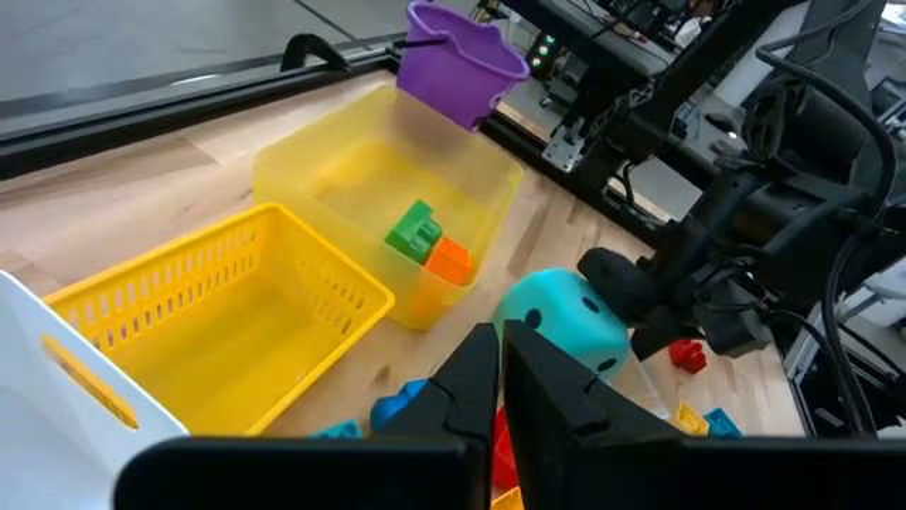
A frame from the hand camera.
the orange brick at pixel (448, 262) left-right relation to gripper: Left
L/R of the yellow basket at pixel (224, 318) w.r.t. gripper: Left
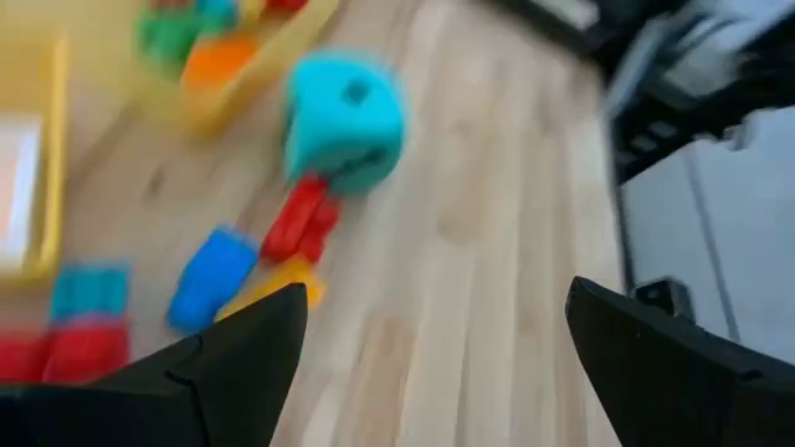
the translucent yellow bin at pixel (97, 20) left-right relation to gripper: Left
